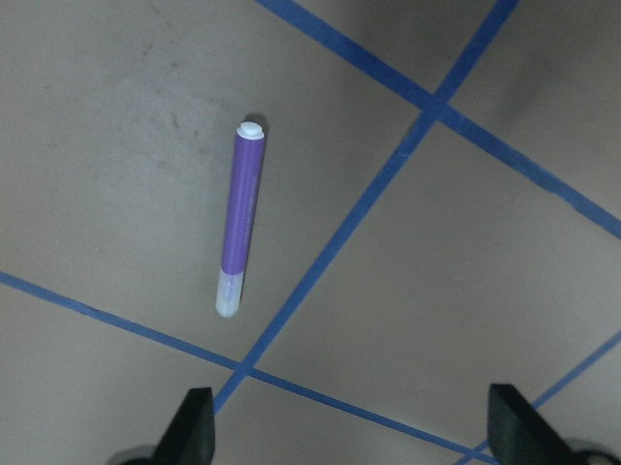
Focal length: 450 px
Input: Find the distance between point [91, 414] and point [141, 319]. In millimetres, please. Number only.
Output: 121
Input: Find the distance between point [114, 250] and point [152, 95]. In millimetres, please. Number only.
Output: 108
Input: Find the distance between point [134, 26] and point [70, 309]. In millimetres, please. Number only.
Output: 200
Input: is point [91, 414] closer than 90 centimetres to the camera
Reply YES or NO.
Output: YES
